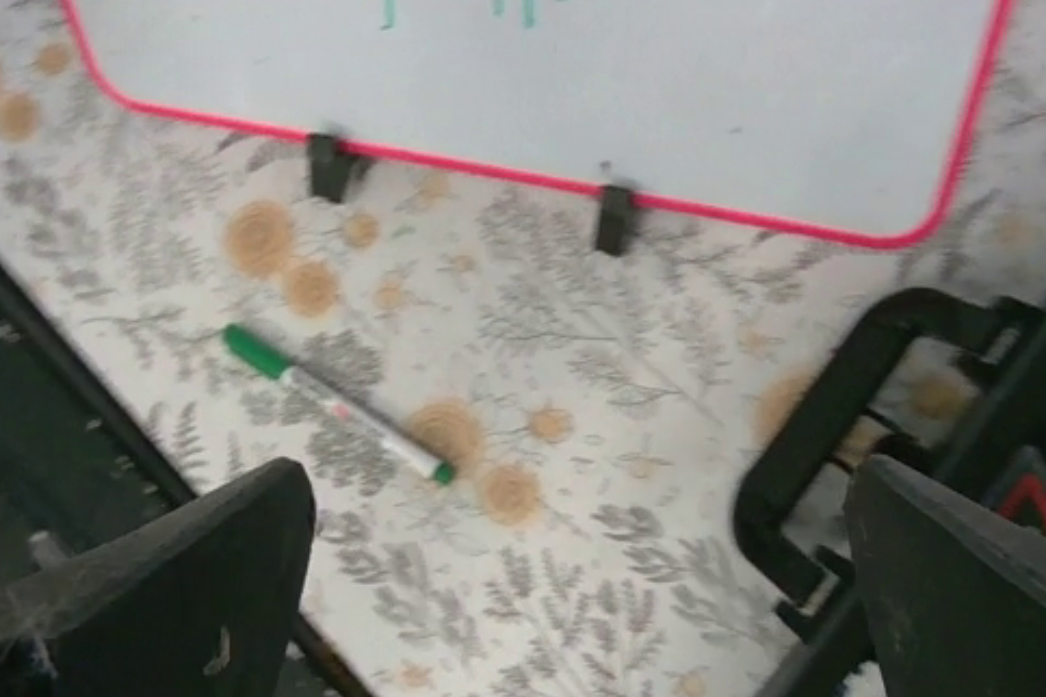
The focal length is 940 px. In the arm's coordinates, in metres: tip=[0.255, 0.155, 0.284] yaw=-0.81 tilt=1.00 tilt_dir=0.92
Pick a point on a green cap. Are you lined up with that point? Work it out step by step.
Green cap: at (265, 360)
Spot straight below the gripper: (735, 467)
Offset right in the image ≈ -0.231 m
Offset up in the image ≈ 0.054 m
Image right, in the arm's axes = (cos(yaw), sin(yaw)) = (cos(-0.81), sin(-0.81)) = (0.689, -0.724)
Image up, in the arm's axes = (-sin(yaw), cos(yaw)) = (0.724, 0.689)
Move = offset right * image right + offset up * image up = -0.231 * (0.689, -0.724) + 0.054 * (0.724, 0.689) = (-0.120, 0.204) m
Target = tip + move = (0.255, 0.155) + (-0.120, 0.204) = (0.135, 0.359) m
Length of the move = sqrt((-0.120)^2 + 0.204^2) = 0.237 m
Lined up (within 0.02 m)? 0.237 >= 0.02, so no
